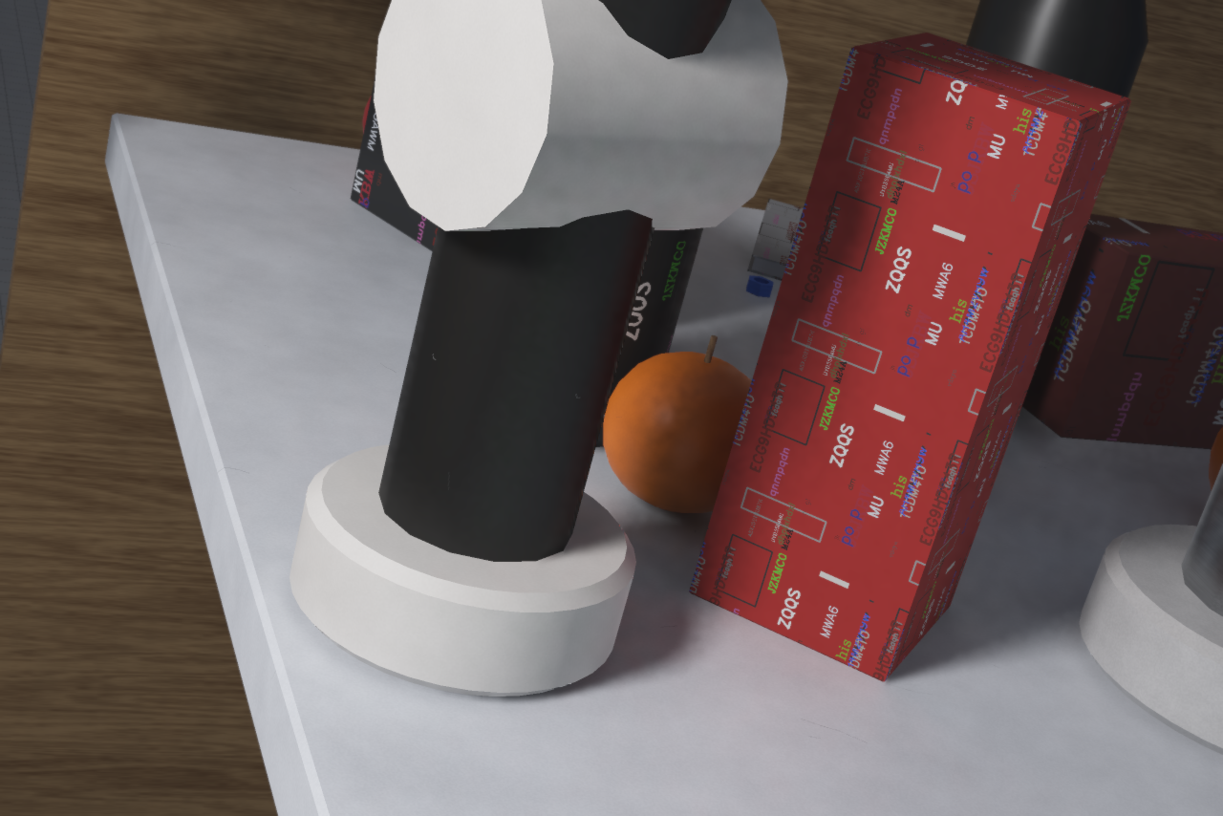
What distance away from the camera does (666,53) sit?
1.599 feet

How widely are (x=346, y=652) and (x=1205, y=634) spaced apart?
287 millimetres

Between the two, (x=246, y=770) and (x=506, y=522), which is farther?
(x=246, y=770)

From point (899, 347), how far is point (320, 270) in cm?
34.3

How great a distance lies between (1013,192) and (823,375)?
8.5cm

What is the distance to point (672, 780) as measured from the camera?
524 mm

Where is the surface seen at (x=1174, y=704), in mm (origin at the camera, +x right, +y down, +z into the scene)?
(189, 100, 624)

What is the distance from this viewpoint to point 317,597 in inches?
21.37

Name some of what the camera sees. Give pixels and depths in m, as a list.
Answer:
- box (903, 343): 0.578 m

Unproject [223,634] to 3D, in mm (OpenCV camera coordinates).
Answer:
(-319, 187, 1526)

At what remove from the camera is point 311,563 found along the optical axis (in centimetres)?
54.5

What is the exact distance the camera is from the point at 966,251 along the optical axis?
56.2 centimetres

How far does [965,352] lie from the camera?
1.868ft

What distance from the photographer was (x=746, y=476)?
0.61 m

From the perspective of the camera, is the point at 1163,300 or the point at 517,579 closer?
the point at 517,579

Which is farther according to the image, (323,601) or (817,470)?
(817,470)

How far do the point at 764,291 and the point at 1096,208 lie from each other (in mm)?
746

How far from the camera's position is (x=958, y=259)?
22.19 inches
